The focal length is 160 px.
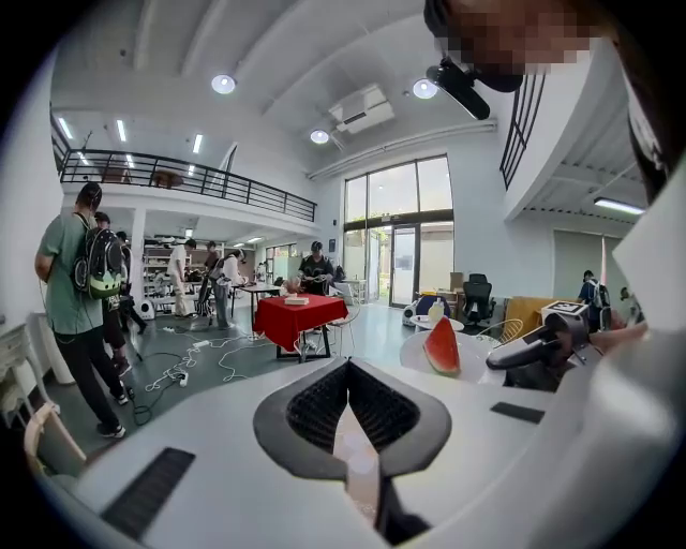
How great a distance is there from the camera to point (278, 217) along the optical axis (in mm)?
4523

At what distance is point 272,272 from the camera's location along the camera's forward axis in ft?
24.262

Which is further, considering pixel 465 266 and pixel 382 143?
pixel 382 143

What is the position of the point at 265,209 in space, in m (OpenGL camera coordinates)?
(-2.295, 1.972, -4.168)

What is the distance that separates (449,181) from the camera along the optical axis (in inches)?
135.11

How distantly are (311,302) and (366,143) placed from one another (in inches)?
211.58

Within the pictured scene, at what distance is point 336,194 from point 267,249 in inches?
181.89

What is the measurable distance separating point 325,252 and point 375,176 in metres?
3.048

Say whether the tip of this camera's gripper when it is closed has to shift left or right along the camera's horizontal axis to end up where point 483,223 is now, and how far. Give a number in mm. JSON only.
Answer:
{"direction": "right", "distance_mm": 3092}

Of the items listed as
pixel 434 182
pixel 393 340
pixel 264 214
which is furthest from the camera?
pixel 264 214

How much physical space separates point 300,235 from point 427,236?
14.123ft

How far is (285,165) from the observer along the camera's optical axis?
4.772 m

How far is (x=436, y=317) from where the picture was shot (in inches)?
54.60

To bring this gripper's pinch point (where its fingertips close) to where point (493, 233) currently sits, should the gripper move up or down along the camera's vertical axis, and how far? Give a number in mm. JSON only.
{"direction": "up", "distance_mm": 1059}

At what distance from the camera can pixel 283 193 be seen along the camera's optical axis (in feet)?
15.987

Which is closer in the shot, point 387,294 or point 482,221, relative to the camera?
point 482,221

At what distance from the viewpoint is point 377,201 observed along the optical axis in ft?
15.491

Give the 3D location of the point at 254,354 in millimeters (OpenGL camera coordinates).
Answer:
(-1151, -956, -1794)

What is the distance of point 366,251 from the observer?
4896 mm

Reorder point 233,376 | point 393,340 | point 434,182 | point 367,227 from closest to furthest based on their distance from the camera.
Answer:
1. point 233,376
2. point 393,340
3. point 434,182
4. point 367,227

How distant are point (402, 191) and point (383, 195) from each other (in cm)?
61.5

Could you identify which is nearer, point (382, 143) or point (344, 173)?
point (382, 143)

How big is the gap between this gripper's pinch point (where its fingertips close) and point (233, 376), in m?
1.893

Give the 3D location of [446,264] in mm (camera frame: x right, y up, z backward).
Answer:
(2503, 360, -3683)

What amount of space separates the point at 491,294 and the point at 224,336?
204.77 inches

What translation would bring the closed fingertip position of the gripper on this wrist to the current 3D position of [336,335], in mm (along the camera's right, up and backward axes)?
(-169, -871, -2471)

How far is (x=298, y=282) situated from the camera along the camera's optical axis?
5.770 feet
